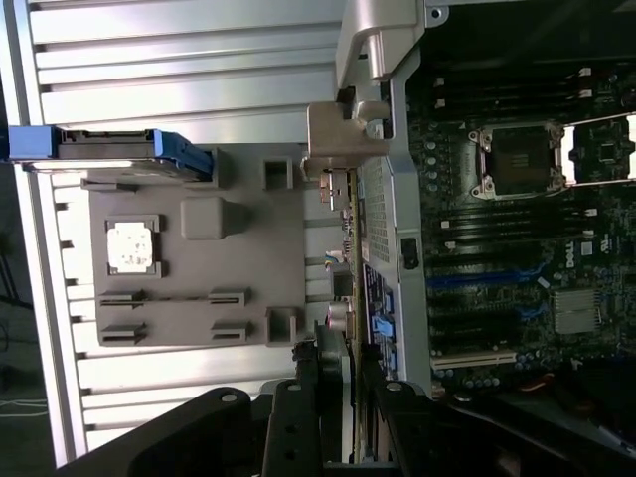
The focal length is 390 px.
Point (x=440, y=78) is 3.4cm above the table.
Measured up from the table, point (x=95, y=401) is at 0.0cm.
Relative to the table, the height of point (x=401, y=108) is 15.0cm.
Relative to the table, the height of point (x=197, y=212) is 14.4cm.
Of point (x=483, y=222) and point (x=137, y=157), point (x=137, y=157) is higher.
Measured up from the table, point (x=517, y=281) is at 1.5cm.
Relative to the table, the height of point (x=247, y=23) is 0.0cm.
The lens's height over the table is 40.7cm.
